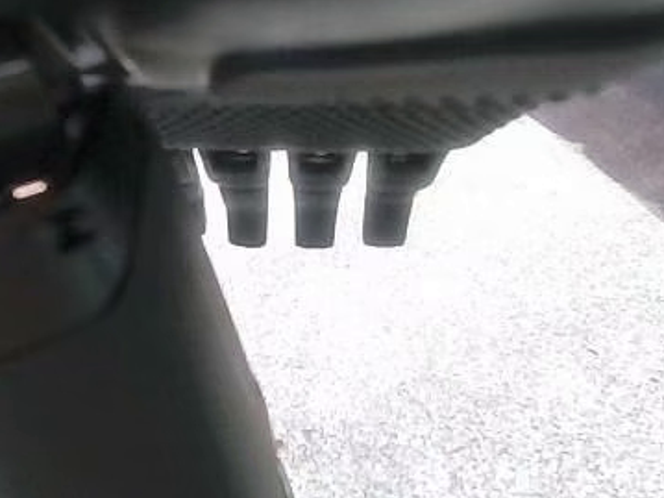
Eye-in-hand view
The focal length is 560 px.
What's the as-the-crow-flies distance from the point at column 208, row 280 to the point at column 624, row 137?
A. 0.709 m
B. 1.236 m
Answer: A. 0.709 m
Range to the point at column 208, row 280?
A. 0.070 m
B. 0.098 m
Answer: A. 0.070 m
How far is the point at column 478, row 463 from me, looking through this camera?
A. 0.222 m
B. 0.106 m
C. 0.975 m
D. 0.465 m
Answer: D. 0.465 m
